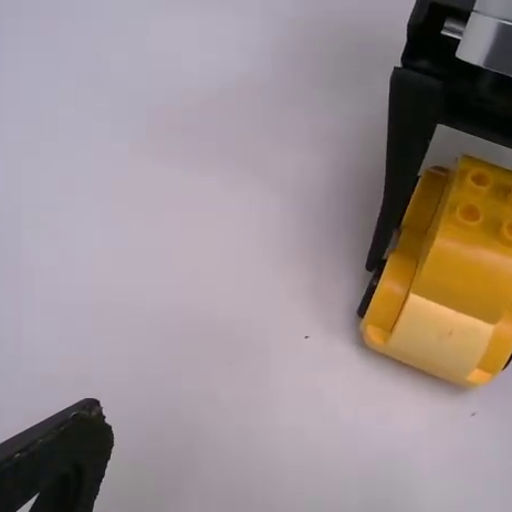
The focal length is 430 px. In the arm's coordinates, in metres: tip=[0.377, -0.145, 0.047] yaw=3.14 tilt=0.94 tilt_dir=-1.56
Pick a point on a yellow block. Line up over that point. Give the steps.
Yellow block: pixel (443, 314)
Where the gripper would land: (319, 456)
Error right in the image: about 0.045 m
Error up in the image: about 0.045 m
Image right, in the arm's axes = (cos(yaw), sin(yaw)) = (cos(3.14), sin(3.14)) = (-1.000, 0.002)
Image up, in the arm's axes = (-sin(yaw), cos(yaw)) = (-0.002, -1.000)
Move = error right * image right + error up * image up = 0.045 * (-1.000, 0.002) + 0.045 * (-0.002, -1.000) = (-0.045, -0.045) m
Target = tip + move = (0.377, -0.145) + (-0.045, -0.045) = (0.332, -0.190) m
Distance to move = sqrt((-0.045)^2 + (-0.045)^2) = 0.064 m
Already lined up (within 0.02 m)? 0.064 >= 0.02, so no
